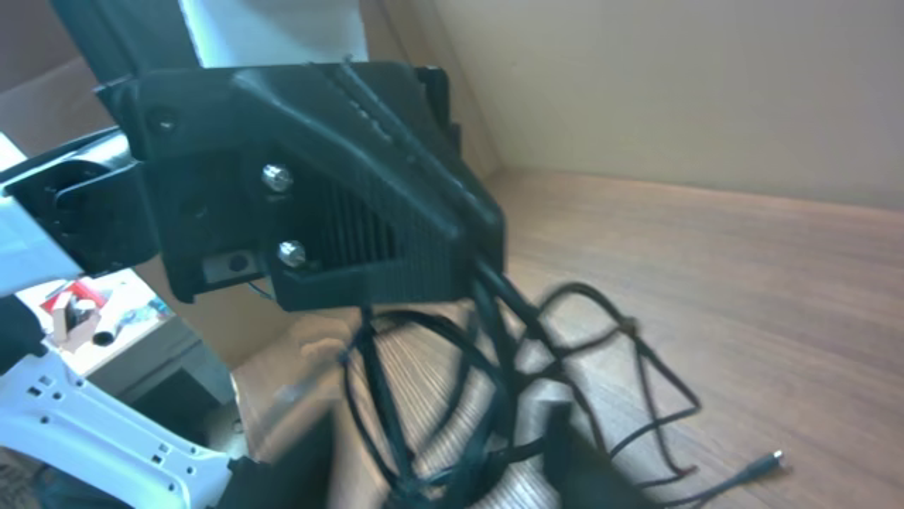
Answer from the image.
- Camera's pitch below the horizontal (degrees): 29
